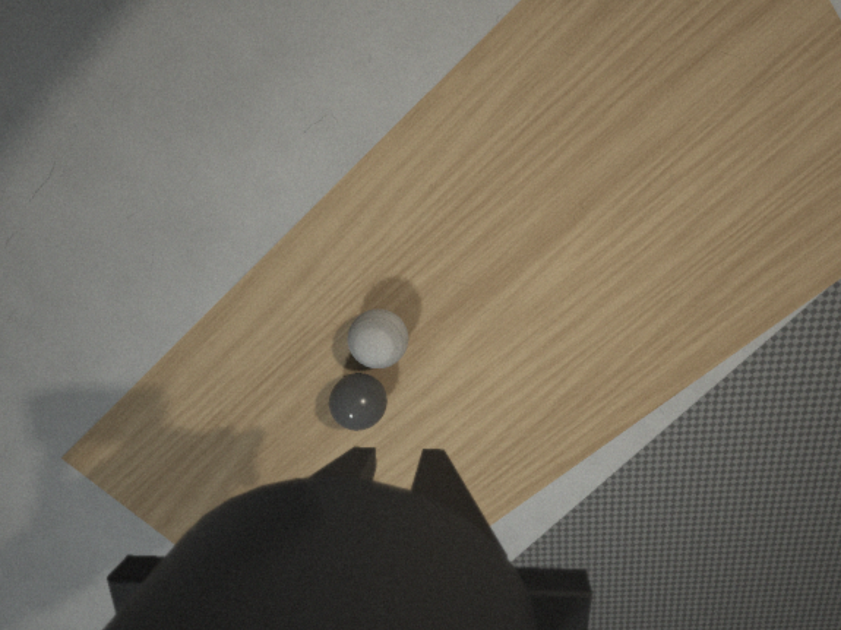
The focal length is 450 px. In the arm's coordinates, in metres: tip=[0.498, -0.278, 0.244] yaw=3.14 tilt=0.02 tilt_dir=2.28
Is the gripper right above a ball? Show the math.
Ball: pixel (378, 338)
Spot straight below the gripper: (442, 291)
Gap right in the image ≈ -0.041 m
Gap up in the image ≈ -0.023 m
Image right, in the arm's axes = (cos(yaw), sin(yaw)) = (cos(3.14), sin(3.14)) = (-1.000, 0.002)
Image up, in the arm's axes = (-sin(yaw), cos(yaw)) = (-0.002, -1.000)
Move = gap right · image right + gap up · image up = -0.041 · (-1.000, 0.002) + (-0.023) · (-0.002, -1.000) = (0.041, 0.023) m
New position = tip + move = (0.498, -0.278) + (0.041, 0.023) = (0.539, -0.255) m
Distance to move = √(0.041² + 0.023²) = 0.047 m
Lined up (within 0.02 m)? 0.047 ≥ 0.02, so no
